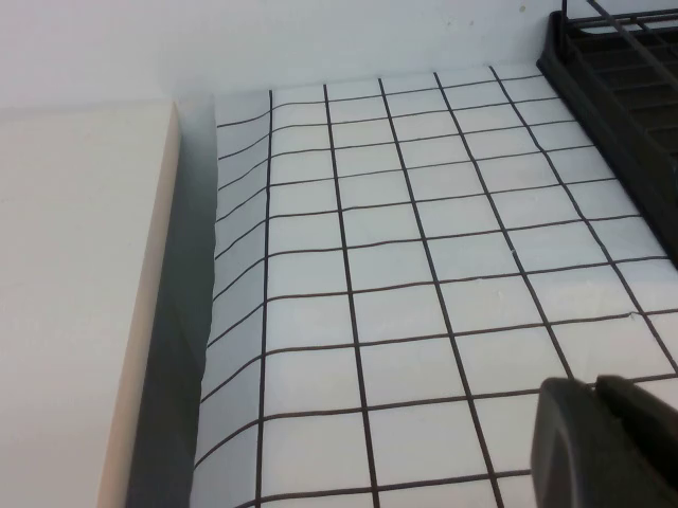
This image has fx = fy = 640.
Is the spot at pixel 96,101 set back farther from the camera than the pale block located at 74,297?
Yep.
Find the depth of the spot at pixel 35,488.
26.2 centimeters.
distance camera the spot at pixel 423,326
31.1 centimeters.
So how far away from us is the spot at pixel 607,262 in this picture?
33.5 centimeters.
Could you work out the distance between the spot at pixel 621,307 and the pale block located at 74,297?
28.0 centimeters.
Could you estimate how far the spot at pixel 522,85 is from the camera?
49.4 centimeters.
